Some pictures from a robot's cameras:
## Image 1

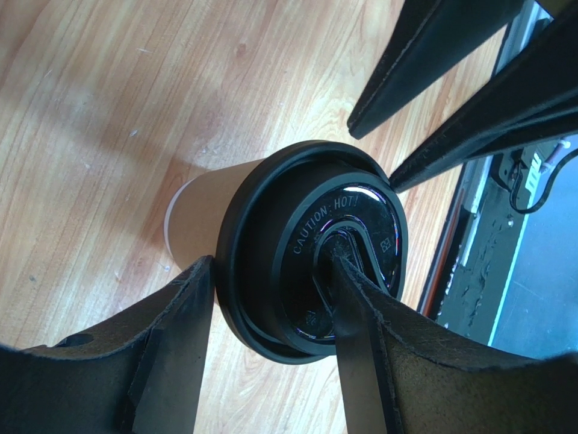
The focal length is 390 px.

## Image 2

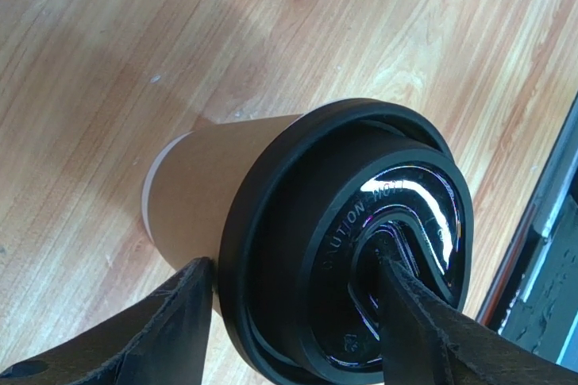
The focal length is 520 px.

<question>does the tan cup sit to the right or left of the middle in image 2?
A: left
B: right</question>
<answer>A</answer>
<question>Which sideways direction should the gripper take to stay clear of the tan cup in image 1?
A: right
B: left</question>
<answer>A</answer>
